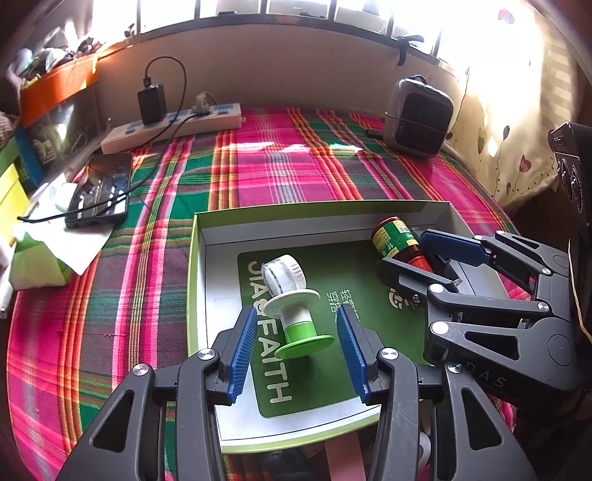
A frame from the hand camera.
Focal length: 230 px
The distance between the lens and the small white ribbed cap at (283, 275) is 5.2 inches.
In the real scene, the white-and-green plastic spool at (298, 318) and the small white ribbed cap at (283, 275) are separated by 1.1 inches, point to point.
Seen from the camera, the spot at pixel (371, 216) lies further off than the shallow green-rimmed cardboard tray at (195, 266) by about 2.1 inches.
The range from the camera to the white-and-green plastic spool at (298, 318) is 4.6 inches.
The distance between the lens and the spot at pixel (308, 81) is 15.1 inches.
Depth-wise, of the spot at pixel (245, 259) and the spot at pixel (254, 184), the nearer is the spot at pixel (245, 259).
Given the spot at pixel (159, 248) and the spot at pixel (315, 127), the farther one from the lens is the spot at pixel (315, 127).
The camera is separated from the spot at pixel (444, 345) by 2.7 inches.
